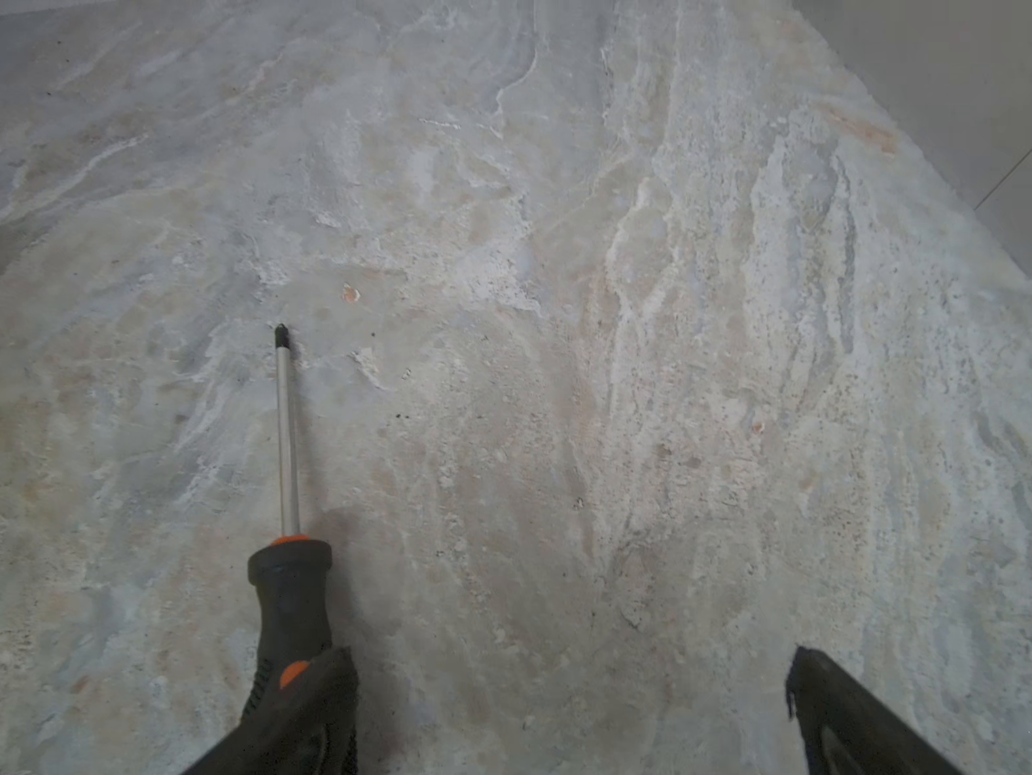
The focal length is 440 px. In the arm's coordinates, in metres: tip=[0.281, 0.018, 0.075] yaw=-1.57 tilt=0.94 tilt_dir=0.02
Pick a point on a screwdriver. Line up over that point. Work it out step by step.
Screwdriver: pixel (290, 585)
Where the gripper would land: (571, 665)
Error right in the image ~ -0.092 m
Error up in the image ~ 0.022 m
Image right, in the arm's axes = (cos(yaw), sin(yaw)) = (cos(-1.57), sin(-1.57)) = (0.001, -1.000)
Image up, in the arm's axes = (-sin(yaw), cos(yaw)) = (1.000, 0.001)
Move = error right * image right + error up * image up = -0.092 * (0.001, -1.000) + 0.022 * (1.000, 0.001) = (0.022, 0.092) m
New position = tip + move = (0.281, 0.018) + (0.022, 0.092) = (0.303, 0.110) m
Distance to move = sqrt(0.022**2 + 0.092**2) = 0.095 m
Already lined up (within 0.02 m)? 0.095 >= 0.02, so no
